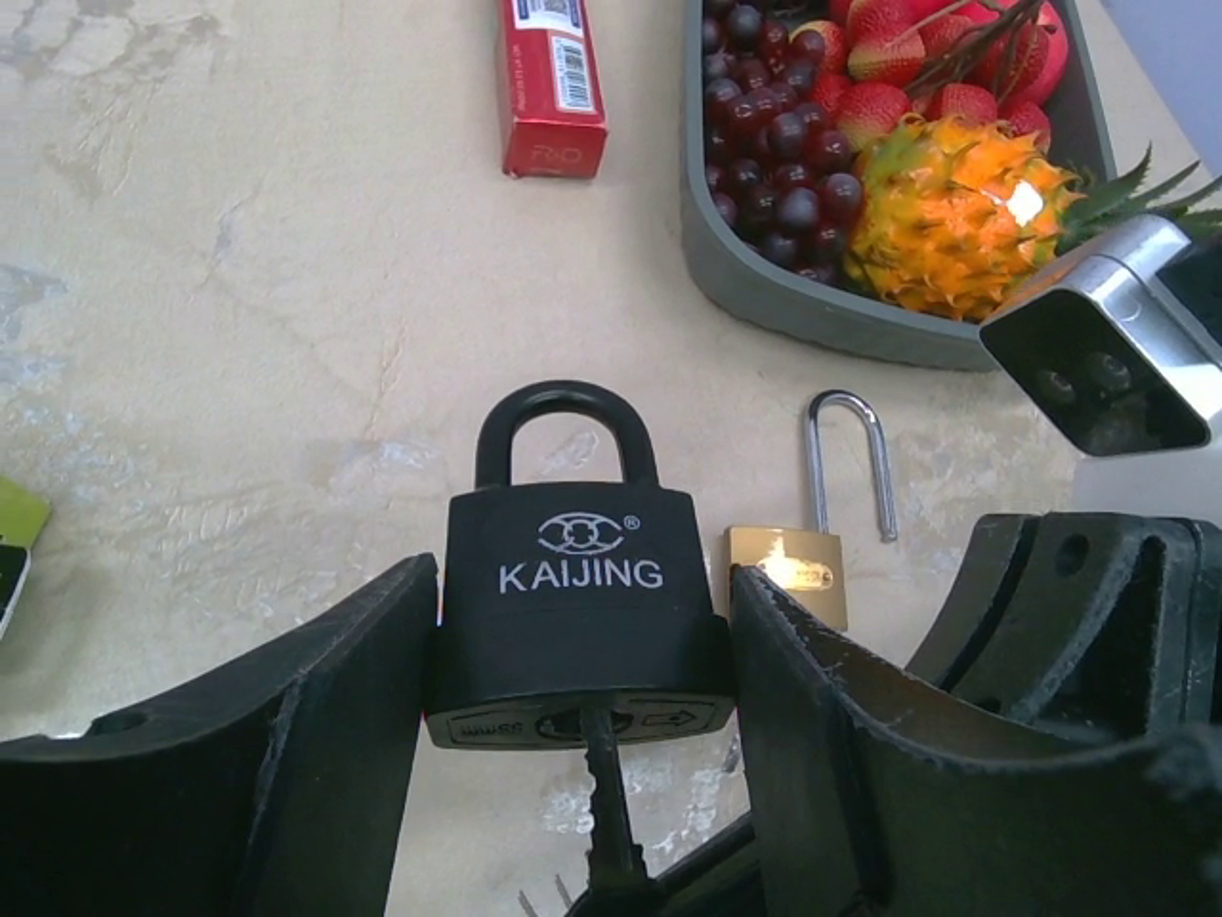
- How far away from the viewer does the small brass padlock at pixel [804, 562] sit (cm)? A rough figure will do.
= 34
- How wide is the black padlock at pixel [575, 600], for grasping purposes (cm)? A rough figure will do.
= 5
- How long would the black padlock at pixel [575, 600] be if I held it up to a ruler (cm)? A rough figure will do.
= 8
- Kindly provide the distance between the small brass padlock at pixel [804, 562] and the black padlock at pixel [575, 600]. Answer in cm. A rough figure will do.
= 22
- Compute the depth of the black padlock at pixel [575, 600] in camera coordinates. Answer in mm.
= 137
